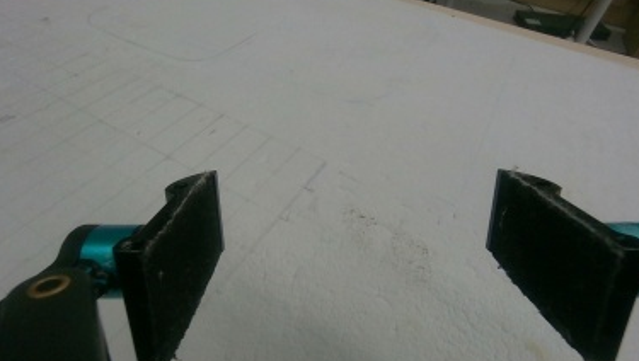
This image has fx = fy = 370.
Q1. How far off is pixel (397, 135) from whoever took this picture in centimetres? Format: JSON
A1. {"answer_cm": 23.9}

Q2. How far away does pixel (384, 121) sit from the point where this was shot in centimetres? Format: JSON
A2. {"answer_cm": 24.7}

Q3. What's the straight distance from pixel (259, 205) over to pixel (31, 212) in centimetres? Format: JSON
A3. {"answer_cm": 11.1}

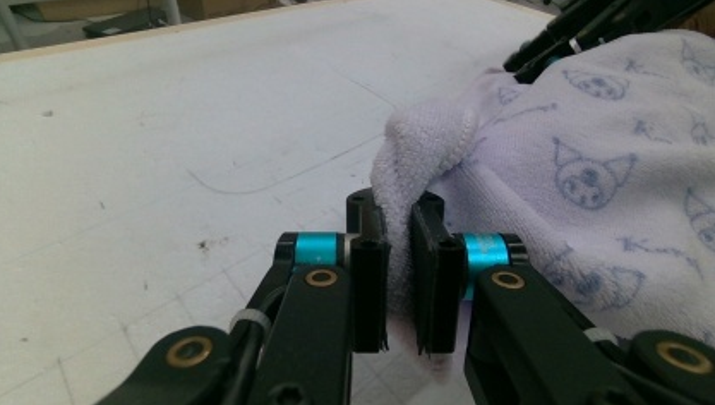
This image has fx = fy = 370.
Q4. How far off is pixel (527, 24) from whoever took this picture in centimetres? Format: JSON
A4. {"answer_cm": 44.0}

Q5. How far away does pixel (314, 84) sit from the point where this was shot in centimetres? Format: JSON
A5. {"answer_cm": 28.1}

Q6. What's the straight distance from pixel (314, 84) over to pixel (153, 36) in centimetres? Format: JSON
A6. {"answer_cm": 16.3}

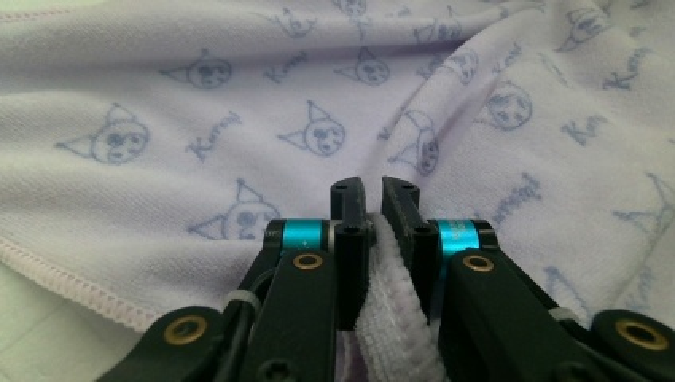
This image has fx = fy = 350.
Q7. How far off is pixel (99, 74) from whoever took this picture in centimetres? Format: JSON
A7. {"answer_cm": 12.9}

Q8. How far away does pixel (293, 131) sit from the point where this was shot in centimetres? Format: JSON
A8. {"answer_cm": 15.4}

Q9. What's the straight distance from pixel (10, 136) over to pixel (99, 74) in centimetres? Format: JSON
A9. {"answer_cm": 4.1}

